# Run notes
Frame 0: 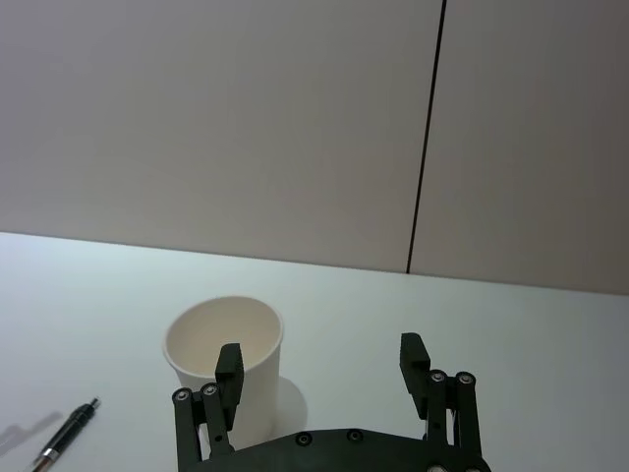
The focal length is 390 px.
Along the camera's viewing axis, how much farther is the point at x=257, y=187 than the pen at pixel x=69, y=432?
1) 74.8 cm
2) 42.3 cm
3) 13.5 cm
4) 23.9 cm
4
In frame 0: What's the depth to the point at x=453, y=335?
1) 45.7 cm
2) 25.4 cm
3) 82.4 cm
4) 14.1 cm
1
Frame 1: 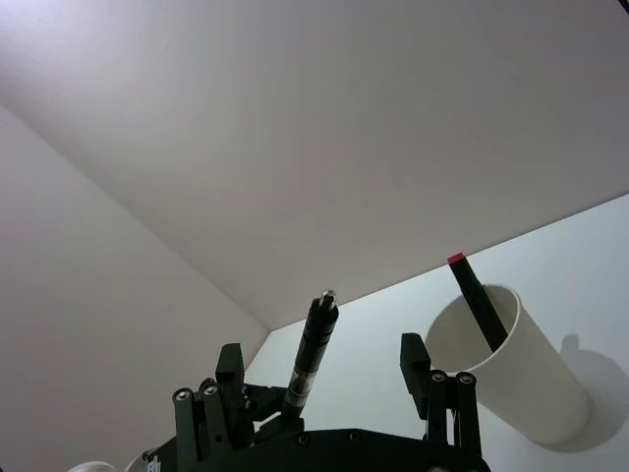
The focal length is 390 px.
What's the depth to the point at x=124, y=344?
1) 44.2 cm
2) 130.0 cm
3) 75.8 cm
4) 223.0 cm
3
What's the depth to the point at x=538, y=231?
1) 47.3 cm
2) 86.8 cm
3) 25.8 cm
1
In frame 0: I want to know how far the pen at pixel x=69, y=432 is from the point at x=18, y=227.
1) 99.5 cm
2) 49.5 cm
2
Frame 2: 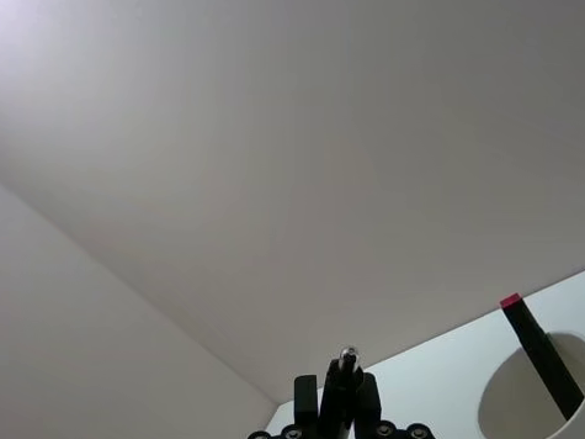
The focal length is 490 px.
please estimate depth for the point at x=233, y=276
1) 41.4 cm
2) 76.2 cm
2
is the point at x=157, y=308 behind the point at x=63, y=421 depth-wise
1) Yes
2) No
1
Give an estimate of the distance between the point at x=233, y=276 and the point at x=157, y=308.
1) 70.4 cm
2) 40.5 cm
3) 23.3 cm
3
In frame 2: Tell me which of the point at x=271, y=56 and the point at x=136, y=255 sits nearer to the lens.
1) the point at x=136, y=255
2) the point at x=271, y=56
2
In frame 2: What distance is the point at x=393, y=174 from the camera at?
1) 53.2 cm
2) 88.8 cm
1
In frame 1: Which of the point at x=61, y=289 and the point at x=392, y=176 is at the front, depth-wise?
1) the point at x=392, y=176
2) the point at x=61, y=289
1
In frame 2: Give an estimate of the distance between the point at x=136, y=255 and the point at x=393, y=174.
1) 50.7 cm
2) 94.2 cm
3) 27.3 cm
1
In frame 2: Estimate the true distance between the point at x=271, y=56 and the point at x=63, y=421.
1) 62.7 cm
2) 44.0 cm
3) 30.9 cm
1
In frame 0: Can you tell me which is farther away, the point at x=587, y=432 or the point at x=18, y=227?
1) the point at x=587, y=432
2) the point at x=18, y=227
2
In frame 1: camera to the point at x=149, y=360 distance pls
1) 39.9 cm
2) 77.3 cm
2
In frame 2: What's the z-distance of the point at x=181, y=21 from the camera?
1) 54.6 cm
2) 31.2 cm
1
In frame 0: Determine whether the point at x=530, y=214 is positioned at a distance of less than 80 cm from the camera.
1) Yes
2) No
1
